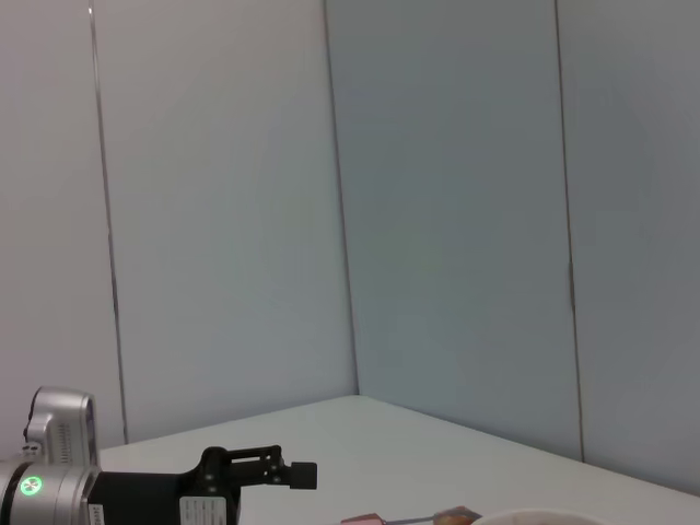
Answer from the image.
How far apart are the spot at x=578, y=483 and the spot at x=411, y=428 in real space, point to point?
approximately 241 mm
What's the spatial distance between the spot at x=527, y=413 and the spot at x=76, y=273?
approximately 559 mm
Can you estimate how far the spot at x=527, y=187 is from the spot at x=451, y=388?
approximately 274 mm
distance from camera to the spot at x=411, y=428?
approximately 809 mm
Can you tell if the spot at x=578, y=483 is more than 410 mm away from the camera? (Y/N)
Y
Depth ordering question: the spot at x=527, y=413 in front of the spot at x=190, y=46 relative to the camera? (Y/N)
Y
